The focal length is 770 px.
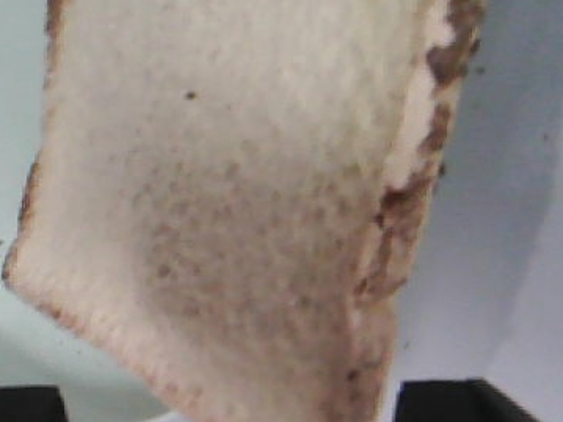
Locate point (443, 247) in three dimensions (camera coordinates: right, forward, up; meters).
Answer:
(0.035, 0.172, -0.008)

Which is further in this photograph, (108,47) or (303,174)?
(108,47)

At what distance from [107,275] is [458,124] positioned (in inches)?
3.31

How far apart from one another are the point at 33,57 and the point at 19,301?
7.6cm

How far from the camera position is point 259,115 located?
0.480 ft

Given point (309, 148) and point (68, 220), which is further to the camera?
point (68, 220)

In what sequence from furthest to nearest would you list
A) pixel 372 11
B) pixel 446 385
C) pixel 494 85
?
pixel 494 85, pixel 372 11, pixel 446 385

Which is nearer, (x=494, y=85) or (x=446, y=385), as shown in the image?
(x=446, y=385)

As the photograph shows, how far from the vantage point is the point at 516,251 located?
0.164 meters

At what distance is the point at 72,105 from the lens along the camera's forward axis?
18.0 centimetres

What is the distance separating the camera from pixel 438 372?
174 mm

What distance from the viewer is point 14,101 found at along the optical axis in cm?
23.4

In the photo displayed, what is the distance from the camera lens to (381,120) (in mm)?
132

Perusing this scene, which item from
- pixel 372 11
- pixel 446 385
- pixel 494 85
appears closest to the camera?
pixel 446 385

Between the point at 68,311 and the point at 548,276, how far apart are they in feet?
0.356

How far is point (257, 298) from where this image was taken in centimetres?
14.8

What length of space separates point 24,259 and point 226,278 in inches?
2.77

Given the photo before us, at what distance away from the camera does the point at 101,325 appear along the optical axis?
17.6 cm

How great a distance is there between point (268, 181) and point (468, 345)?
60 mm

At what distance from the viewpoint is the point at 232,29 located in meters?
0.150

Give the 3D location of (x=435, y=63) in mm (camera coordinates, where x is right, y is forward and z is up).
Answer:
(24, 127, 23)

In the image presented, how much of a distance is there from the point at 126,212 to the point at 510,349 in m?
0.087

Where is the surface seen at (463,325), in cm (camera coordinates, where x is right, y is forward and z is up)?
(3.9, 17.0, -2.5)
